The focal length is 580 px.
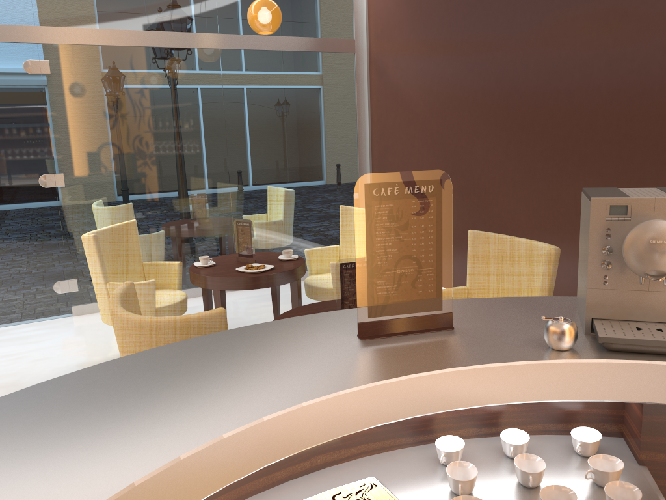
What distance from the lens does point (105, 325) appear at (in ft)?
17.2

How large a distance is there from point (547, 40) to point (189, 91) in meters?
3.36

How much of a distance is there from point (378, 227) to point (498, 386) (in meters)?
0.46

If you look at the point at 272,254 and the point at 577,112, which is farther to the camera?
the point at 272,254

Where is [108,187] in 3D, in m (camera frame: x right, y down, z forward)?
(-2.14, -0.60, 5.50)

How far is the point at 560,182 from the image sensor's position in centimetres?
409

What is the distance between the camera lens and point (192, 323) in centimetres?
204

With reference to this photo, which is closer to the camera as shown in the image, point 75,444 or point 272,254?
point 75,444

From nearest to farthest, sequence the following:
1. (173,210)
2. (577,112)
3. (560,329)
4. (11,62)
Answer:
(560,329)
(577,112)
(11,62)
(173,210)

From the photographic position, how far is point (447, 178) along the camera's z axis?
145 centimetres

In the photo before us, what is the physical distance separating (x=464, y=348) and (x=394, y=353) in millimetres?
169

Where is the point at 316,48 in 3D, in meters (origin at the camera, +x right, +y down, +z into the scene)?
(-0.18, -2.17, 6.21)

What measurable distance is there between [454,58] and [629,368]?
4.34 metres

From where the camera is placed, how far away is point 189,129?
5.76 metres

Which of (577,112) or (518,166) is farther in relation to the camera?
(518,166)

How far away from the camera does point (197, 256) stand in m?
6.00

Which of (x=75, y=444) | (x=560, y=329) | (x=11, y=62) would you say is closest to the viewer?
(x=75, y=444)

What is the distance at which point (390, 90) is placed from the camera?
6121 millimetres

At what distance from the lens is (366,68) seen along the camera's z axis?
6449 millimetres

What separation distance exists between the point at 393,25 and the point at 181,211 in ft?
9.48

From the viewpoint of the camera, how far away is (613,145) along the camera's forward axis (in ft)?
11.7

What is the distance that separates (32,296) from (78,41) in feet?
7.75

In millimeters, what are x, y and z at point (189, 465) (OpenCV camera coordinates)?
(-239, 359, 962)
